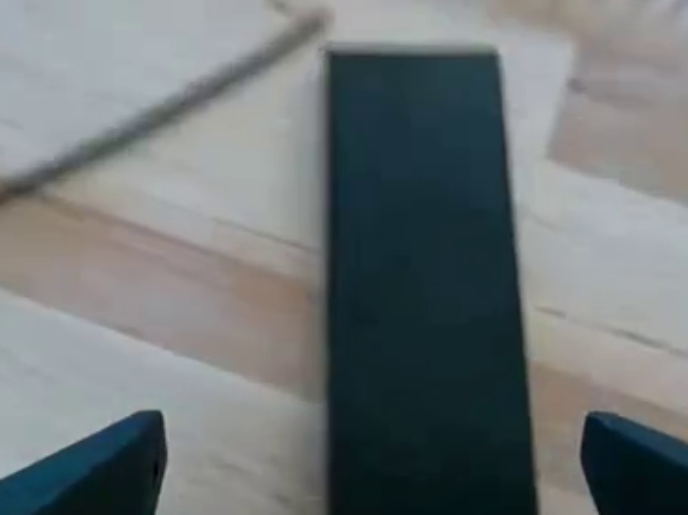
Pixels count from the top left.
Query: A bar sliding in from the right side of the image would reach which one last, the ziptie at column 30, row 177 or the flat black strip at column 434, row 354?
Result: The ziptie
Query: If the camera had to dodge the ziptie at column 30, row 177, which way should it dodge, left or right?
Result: Right
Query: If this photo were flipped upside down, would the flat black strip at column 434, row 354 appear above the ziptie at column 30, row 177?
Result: Yes
